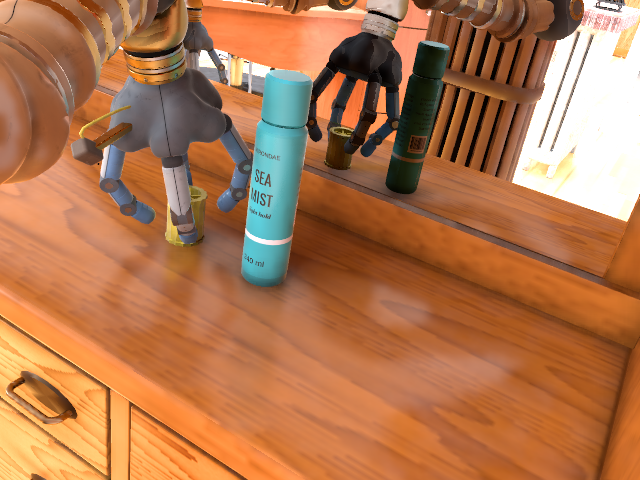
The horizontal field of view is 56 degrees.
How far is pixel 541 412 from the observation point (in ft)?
1.931

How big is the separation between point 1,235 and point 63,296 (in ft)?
0.491

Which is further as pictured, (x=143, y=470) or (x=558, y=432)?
(x=143, y=470)

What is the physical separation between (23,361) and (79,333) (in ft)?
0.539

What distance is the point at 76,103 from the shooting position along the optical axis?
393mm

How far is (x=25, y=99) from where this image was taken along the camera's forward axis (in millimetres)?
302

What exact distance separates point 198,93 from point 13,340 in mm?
352

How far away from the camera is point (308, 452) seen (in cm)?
50.0

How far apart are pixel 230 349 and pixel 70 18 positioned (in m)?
0.338

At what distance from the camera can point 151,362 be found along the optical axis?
565mm

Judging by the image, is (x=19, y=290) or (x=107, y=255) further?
(x=107, y=255)

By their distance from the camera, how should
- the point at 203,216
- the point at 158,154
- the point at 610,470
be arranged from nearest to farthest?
1. the point at 610,470
2. the point at 158,154
3. the point at 203,216

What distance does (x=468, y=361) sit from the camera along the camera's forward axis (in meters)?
0.641

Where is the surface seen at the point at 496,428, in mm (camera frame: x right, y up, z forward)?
(163, -174, 560)

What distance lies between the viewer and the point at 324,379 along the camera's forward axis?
0.581 metres

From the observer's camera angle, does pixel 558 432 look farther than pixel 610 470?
Yes

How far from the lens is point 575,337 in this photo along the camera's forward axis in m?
0.713

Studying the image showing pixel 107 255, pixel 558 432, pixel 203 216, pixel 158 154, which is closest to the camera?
pixel 558 432

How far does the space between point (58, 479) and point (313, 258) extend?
419mm

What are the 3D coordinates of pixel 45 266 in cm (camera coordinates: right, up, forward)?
(-30.4, -2.9, 67.2)

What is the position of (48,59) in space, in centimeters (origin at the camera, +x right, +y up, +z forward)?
(-14.9, 9.9, 33.3)

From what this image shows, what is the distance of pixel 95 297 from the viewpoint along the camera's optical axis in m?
0.637

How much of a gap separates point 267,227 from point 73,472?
381 mm
